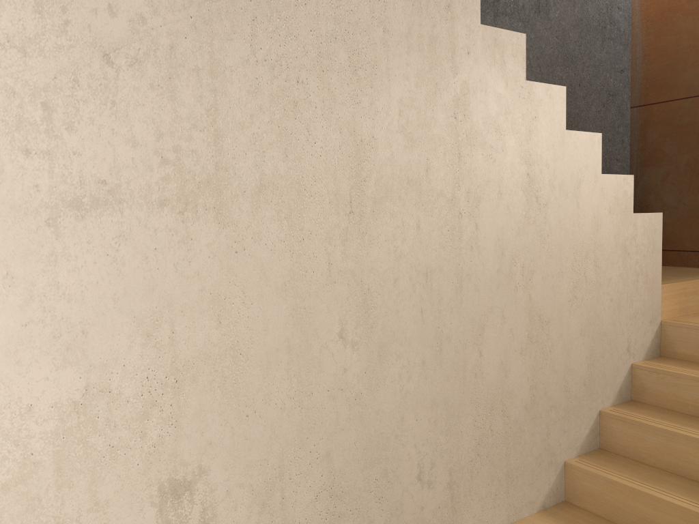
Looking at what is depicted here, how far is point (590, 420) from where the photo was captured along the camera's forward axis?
275cm

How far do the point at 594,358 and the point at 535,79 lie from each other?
1.76 m

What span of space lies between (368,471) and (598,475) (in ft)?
3.57

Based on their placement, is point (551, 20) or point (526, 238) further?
point (551, 20)

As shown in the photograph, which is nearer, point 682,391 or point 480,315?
point 480,315

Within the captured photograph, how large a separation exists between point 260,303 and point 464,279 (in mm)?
838

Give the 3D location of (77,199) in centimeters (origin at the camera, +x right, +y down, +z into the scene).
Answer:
(-69, -16, 153)

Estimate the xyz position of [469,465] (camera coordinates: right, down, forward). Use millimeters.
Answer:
(463, 788, 2340)

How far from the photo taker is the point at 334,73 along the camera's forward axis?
192 cm

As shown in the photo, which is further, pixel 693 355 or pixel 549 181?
pixel 693 355

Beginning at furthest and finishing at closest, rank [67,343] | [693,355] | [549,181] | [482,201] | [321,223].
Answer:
[693,355], [549,181], [482,201], [321,223], [67,343]

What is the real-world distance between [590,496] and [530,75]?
2338 mm

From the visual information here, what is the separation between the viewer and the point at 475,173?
228cm

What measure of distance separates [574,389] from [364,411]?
3.73ft

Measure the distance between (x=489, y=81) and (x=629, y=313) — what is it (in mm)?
1362

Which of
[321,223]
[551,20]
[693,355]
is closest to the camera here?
[321,223]

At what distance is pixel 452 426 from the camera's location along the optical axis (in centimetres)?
228

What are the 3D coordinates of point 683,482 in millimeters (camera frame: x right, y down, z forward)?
(1341, 886, 2429)

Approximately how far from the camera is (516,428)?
248cm

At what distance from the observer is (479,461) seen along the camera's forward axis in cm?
237

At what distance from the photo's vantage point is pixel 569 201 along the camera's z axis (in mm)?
2595

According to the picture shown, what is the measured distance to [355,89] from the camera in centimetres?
197

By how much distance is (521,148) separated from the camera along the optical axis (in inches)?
95.0
